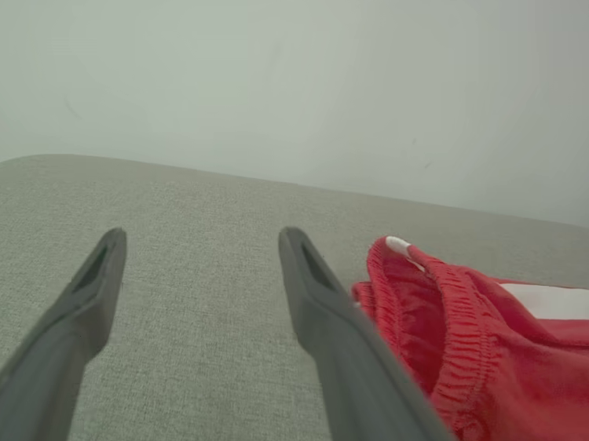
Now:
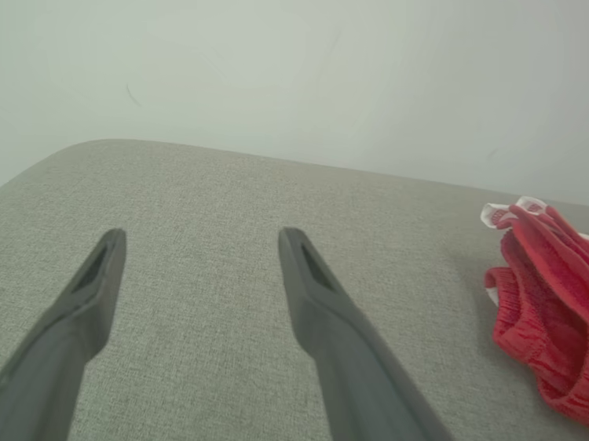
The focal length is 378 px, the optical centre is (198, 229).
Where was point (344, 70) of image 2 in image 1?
[284, 83]
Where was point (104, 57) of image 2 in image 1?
[40, 67]
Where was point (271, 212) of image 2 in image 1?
[207, 234]
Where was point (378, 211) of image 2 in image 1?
[315, 229]
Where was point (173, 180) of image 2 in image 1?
[107, 200]
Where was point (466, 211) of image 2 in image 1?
[401, 227]
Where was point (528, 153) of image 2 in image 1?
[459, 163]
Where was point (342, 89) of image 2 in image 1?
[282, 103]
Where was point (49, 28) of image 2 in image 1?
out of view
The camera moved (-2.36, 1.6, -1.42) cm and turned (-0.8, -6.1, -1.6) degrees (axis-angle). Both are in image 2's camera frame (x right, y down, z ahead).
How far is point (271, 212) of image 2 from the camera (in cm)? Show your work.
Same point in image 1: (207, 234)
Lens distortion: small
Without the rotation = (207, 234) rotated by (0.8, 6.1, 1.6) degrees = (247, 230)
Parallax in x = 247 − 271 = -24 px
Pixels from centre = 247 − 198 = 49 px
Depth = (focal length × move right − pixels from centre × move ahead) ÷ parallax = (378 × (-2.36) − 49 × (-1.42)) ÷ (-24) = (-892.08 − (-69.58)) ÷ (-24) = -822.5 ÷ (-24) = 34.3 cm
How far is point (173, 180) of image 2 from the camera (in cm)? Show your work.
Same point in image 1: (107, 200)
Lens distortion: small
Without the rotation = (107, 200) rotated by (0.8, 6.1, 1.6) degrees = (149, 193)
Parallax in x = 149 − 173 = -24 px
Pixels from centre = 149 − 198 = -49 px
Depth = (focal length × move right − pixels from centre × move ahead) ÷ parallax = (378 × (-2.36) − (-49) × (-1.42)) ÷ (-24) = (-892.08 − 69.58) ÷ (-24) = -961.66 ÷ (-24) = 40.1 cm
